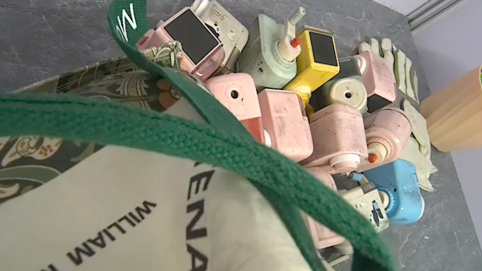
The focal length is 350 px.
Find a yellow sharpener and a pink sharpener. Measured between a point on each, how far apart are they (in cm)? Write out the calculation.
Yellow sharpener: pixel (319, 59), depth ~ 42.0 cm
Pink sharpener: pixel (336, 122), depth ~ 40.6 cm
Gap in the image plane ~ 7.3 cm
Depth gap = 42.0 - 40.6 = 1.4 cm
Distance = sqrt(gap in the image plane**2 + depth gap**2) = sqrt(7.3**2 + 1.4**2) = 7.4 cm
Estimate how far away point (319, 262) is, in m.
0.09
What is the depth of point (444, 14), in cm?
81.2
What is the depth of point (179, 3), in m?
0.45
